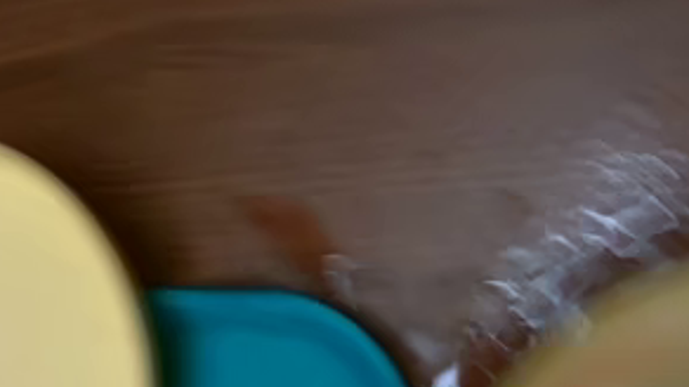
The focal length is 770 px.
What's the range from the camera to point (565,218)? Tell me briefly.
In this image, the depth of point (565,218) is roughly 0.249 m.
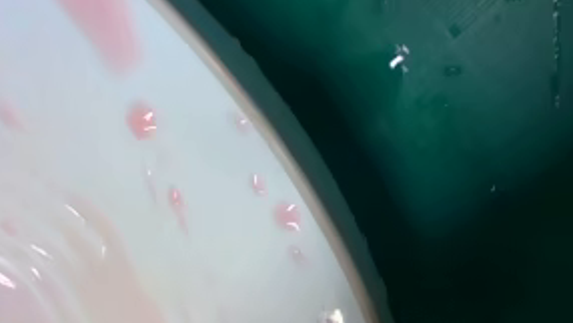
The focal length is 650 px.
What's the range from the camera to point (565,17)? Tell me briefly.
In this image, the depth of point (565,17) is roughly 0.075 m.
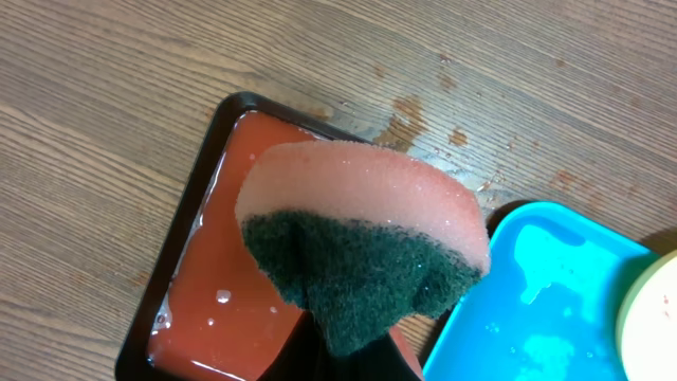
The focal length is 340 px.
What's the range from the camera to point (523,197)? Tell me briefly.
In this image, the depth of point (523,197) is roughly 0.327 m.
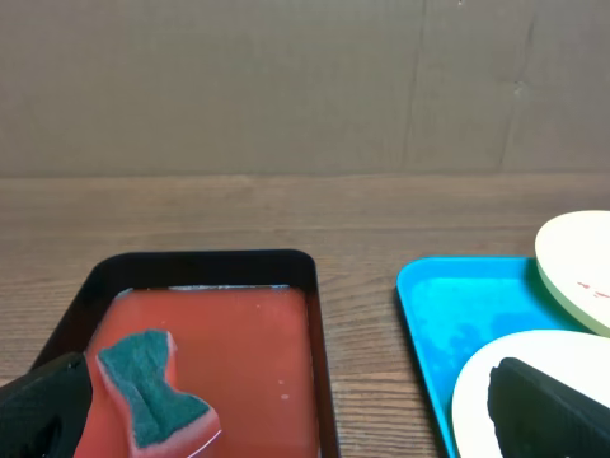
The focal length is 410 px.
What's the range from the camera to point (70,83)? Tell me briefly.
In this image, the depth of point (70,83) is roughly 0.554 m.
